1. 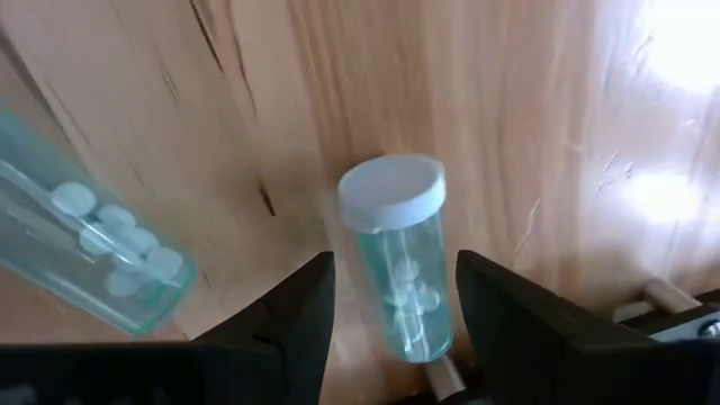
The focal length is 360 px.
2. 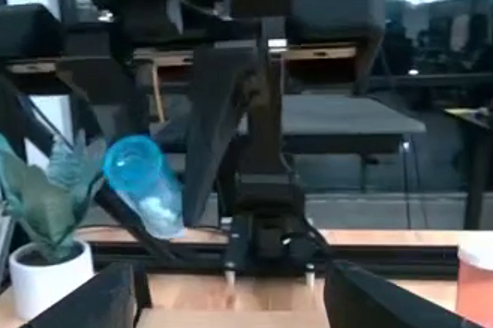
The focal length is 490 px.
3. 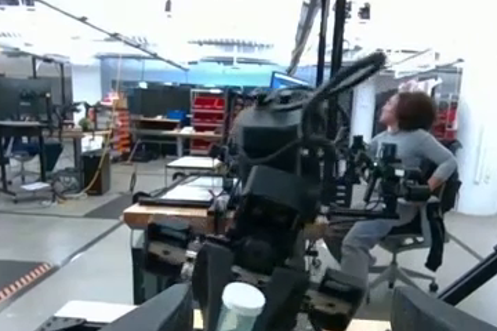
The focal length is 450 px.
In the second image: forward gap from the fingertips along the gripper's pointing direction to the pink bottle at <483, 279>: 11.0cm
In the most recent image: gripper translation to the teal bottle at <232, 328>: Left by 2.8cm, down by 9.6cm, forward by 14.2cm
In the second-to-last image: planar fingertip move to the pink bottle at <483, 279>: Right by 13.2cm, down by 6.6cm
